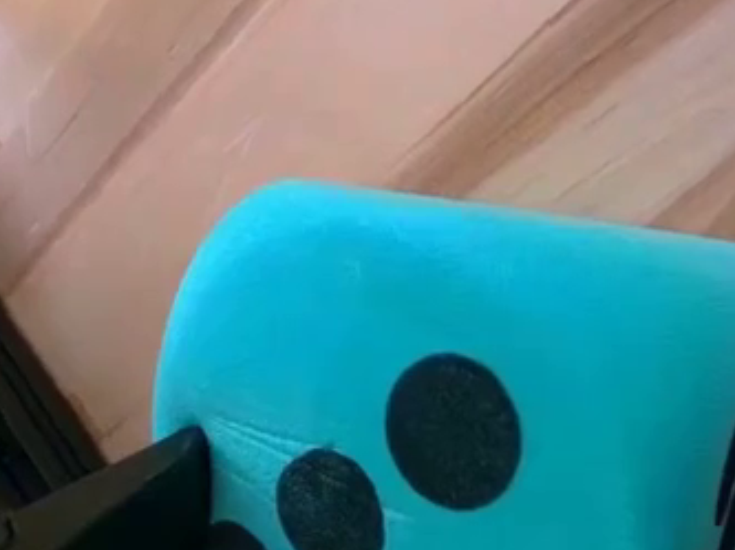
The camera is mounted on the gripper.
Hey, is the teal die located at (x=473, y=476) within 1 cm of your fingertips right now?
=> No
